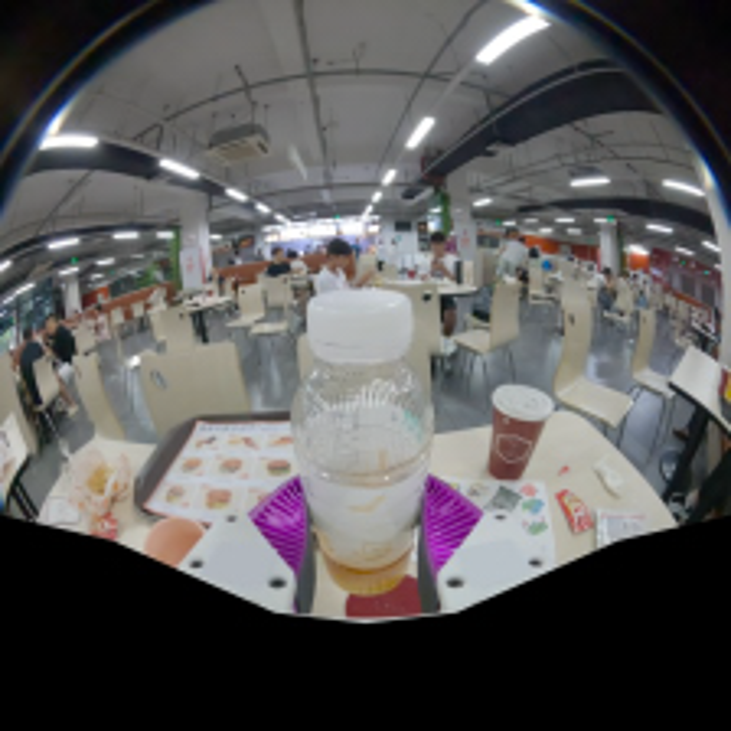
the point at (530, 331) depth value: 386 centimeters
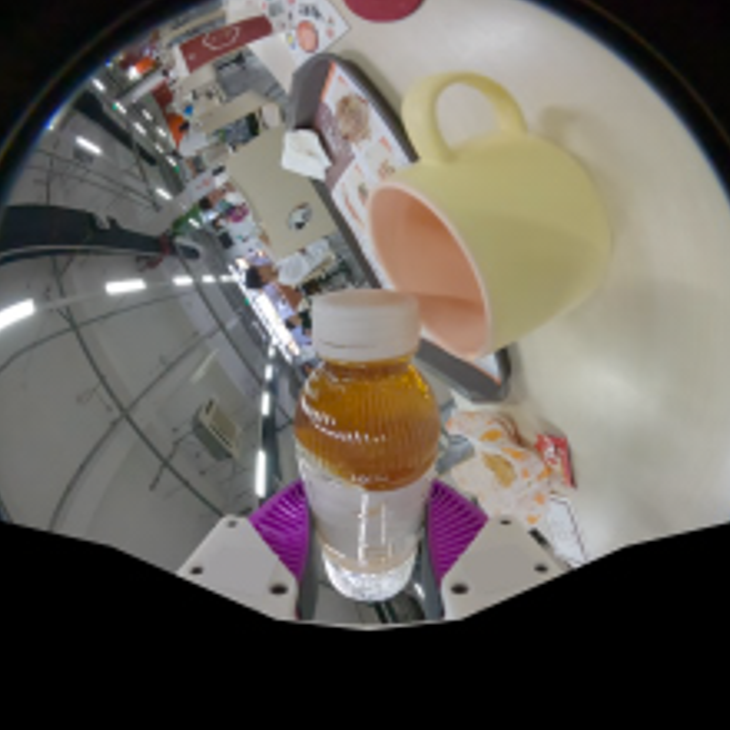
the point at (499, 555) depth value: 7 centimeters
